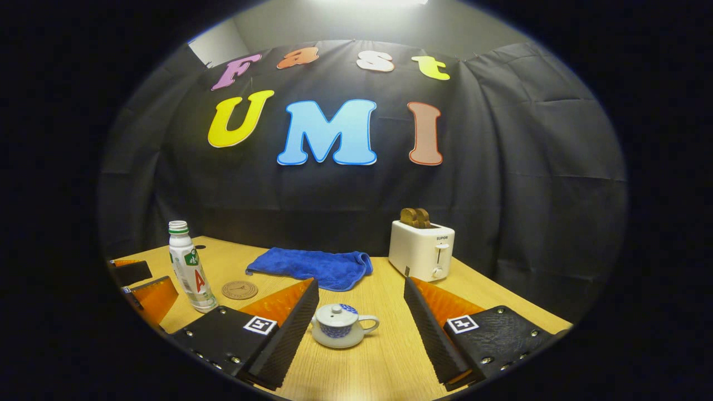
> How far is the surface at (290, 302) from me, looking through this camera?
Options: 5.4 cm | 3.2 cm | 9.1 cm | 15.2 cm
9.1 cm
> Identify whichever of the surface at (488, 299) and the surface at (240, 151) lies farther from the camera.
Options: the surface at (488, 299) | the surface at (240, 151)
the surface at (240, 151)
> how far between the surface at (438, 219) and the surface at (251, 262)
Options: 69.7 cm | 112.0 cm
69.7 cm
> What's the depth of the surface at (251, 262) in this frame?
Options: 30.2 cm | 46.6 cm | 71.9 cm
46.6 cm
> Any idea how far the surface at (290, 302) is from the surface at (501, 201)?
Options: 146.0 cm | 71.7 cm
71.7 cm
